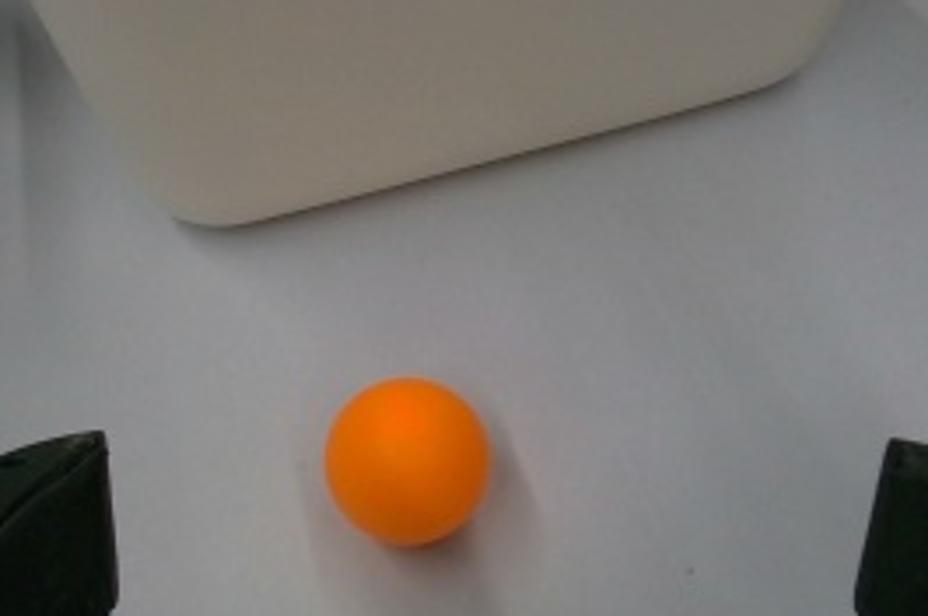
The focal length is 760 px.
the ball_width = 0.038m
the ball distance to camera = 0.169m
